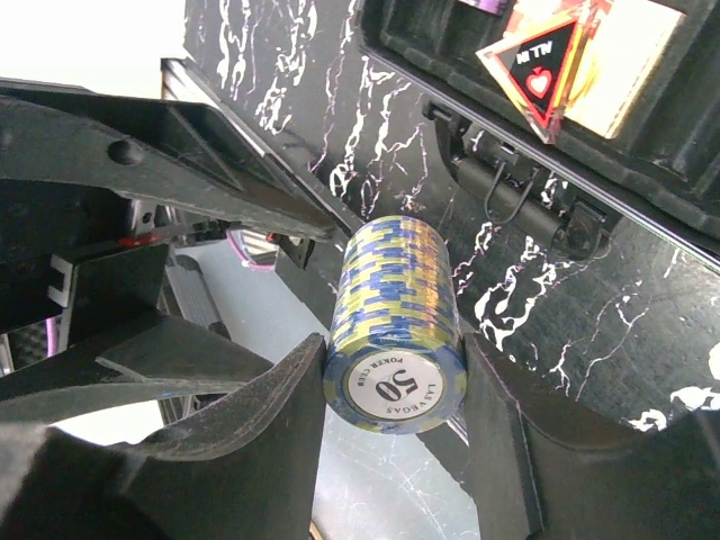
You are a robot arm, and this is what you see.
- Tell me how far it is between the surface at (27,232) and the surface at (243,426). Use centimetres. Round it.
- Around 14 cm, point to point.
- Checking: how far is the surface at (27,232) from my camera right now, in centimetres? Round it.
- It's about 18 cm away.
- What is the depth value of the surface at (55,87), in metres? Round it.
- I'd say 0.16 m.
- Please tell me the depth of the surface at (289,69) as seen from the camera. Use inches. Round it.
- 20 in or so.
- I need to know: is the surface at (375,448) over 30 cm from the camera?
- Yes.
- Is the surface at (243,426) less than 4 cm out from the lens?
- No.
